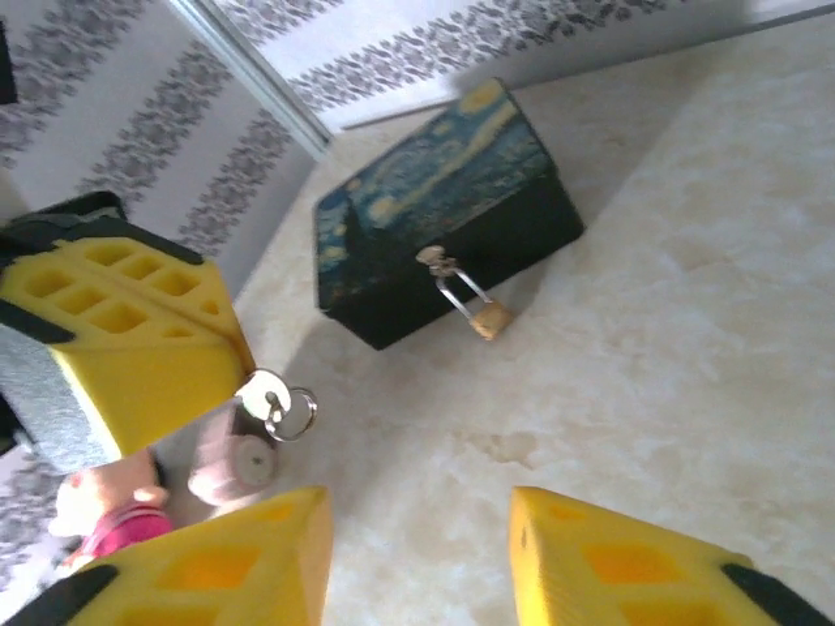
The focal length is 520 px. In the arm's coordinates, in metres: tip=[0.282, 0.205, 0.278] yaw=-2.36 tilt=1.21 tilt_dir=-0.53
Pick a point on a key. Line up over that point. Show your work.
Key: pixel (265, 391)
Spot straight below the gripper: below the picture
Error right in the picture ≈ -0.049 m
Error up in the picture ≈ 0.042 m
Picture right, in the arm's axes = (cos(yaw), sin(yaw)) = (cos(-2.36), sin(-2.36)) = (-0.710, -0.704)
Picture up, in the arm's axes = (-sin(yaw), cos(yaw)) = (0.704, -0.710)
Move = error right × picture right + error up × picture up = -0.049 × (-0.710, -0.704) + 0.042 × (0.704, -0.710) = (0.064, 0.005) m
Target = tip + move = (0.282, 0.205) + (0.064, 0.005) = (0.346, 0.210) m
Distance to move = √(0.064² + 0.005²) = 0.064 m
Lined up to begin with (within 0.02 m)? 0.064 ≥ 0.02, so no
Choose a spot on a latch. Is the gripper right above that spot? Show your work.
Latch: pixel (435, 261)
Spot straight below the gripper: below the picture
Error right in the picture ≈ -0.109 m
Error up in the picture ≈ 0.285 m
Picture right, in the arm's axes = (cos(yaw), sin(yaw)) = (cos(-2.36), sin(-2.36)) = (-0.710, -0.704)
Picture up, in the arm's axes = (-sin(yaw), cos(yaw)) = (0.704, -0.710)
Move = error right × picture right + error up × picture up = -0.109 × (-0.710, -0.704) + 0.285 × (0.704, -0.710) = (0.278, -0.126) m
Target = tip + move = (0.282, 0.205) + (0.278, -0.126) = (0.560, 0.079) m
Distance to move = √(0.278² + (-0.126)²) = 0.305 m
Lined up (within 0.02 m)? 0.305 ≥ 0.02, so no
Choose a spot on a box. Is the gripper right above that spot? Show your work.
Box: pixel (444, 196)
Spot straight below the gripper: below the picture
Error right in the picture ≈ -0.086 m
Error up in the picture ≈ 0.339 m
Picture right, in the arm's axes = (cos(yaw), sin(yaw)) = (cos(-2.36), sin(-2.36)) = (-0.710, -0.704)
Picture up, in the arm's axes = (-sin(yaw), cos(yaw)) = (0.704, -0.710)
Move = error right × picture right + error up × picture up = -0.086 × (-0.710, -0.704) + 0.339 × (0.704, -0.710) = (0.300, -0.180) m
Target = tip + move = (0.282, 0.205) + (0.300, -0.180) = (0.582, 0.025) m
Distance to move = √(0.300² + (-0.180)²) = 0.350 m
Lined up (within 0.02 m)? 0.350 ≥ 0.02, so no
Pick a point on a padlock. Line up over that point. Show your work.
Padlock: pixel (487, 317)
Spot straight below the gripper: below the picture
Error right in the picture ≈ -0.089 m
Error up in the picture ≈ 0.247 m
Picture right, in the arm's axes = (cos(yaw), sin(yaw)) = (cos(-2.36), sin(-2.36)) = (-0.710, -0.704)
Picture up, in the arm's axes = (-sin(yaw), cos(yaw)) = (0.704, -0.710)
Move = error right × picture right + error up × picture up = -0.089 × (-0.710, -0.704) + 0.247 × (0.704, -0.710) = (0.237, -0.113) m
Target = tip + move = (0.282, 0.205) + (0.237, -0.113) = (0.519, 0.092) m
Distance to move = √(0.237² + (-0.113)²) = 0.263 m
Lined up to begin with (within 0.02 m)? 0.263 ≥ 0.02, so no
